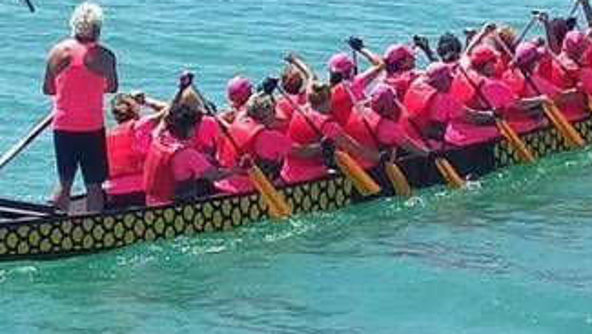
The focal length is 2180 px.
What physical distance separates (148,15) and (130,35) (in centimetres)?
119

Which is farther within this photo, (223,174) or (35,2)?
(35,2)

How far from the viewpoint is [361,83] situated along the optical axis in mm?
25657

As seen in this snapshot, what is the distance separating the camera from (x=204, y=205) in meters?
23.1

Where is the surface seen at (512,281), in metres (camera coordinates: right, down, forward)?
(2.29, 1.21, 22.99)

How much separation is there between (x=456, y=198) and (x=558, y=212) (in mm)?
1205

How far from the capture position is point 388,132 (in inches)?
974

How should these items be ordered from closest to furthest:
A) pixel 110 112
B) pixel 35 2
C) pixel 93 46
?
1. pixel 93 46
2. pixel 110 112
3. pixel 35 2

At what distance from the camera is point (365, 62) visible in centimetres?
3360

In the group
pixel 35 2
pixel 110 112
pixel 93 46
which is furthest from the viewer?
pixel 35 2

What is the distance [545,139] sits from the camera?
26.7 m

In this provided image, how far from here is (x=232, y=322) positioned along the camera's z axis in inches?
853

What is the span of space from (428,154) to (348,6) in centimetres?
1048

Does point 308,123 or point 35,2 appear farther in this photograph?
point 35,2

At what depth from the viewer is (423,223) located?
24728mm

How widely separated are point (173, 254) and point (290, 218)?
1.67 metres

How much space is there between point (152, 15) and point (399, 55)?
997 centimetres

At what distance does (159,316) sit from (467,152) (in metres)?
5.61

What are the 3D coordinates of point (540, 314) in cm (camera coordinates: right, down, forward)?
(249, 151, 2224)

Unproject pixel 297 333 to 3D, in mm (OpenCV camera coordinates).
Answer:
(19, 1633, 21556)

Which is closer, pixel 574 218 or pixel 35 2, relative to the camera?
pixel 574 218

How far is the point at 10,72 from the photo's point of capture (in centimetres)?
3161

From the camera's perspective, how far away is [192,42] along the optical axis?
3311 cm
